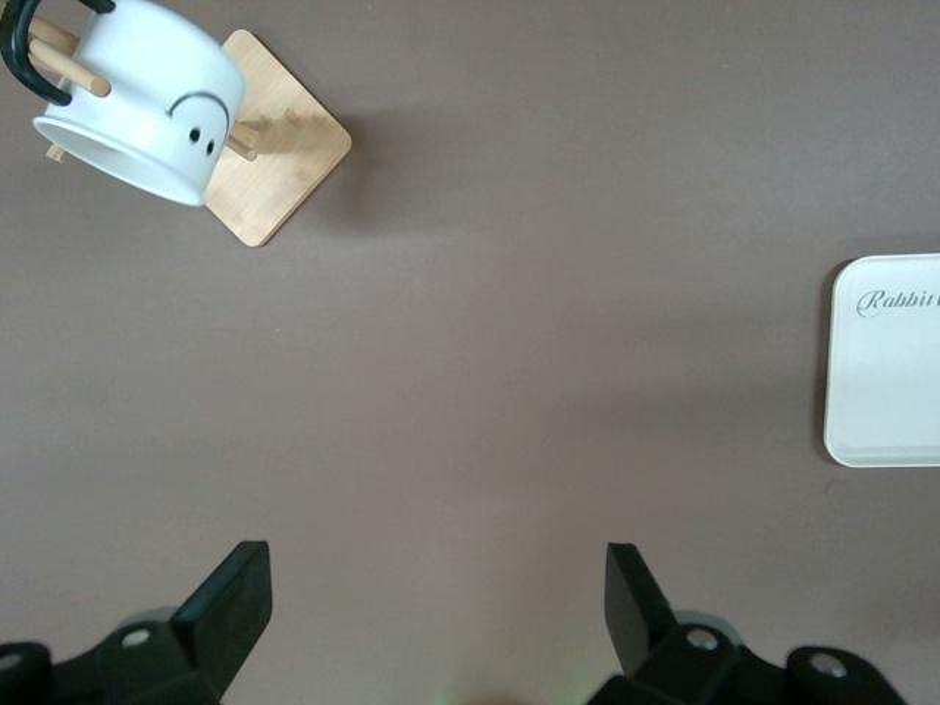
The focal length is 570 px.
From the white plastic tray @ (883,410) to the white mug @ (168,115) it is 27 inches.
